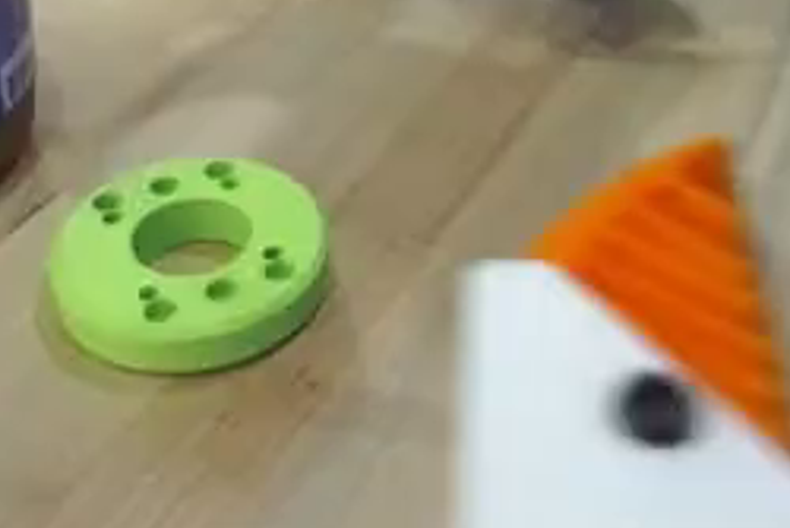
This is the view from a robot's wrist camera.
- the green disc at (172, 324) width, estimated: 0.086 m
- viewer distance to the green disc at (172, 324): 0.350 m
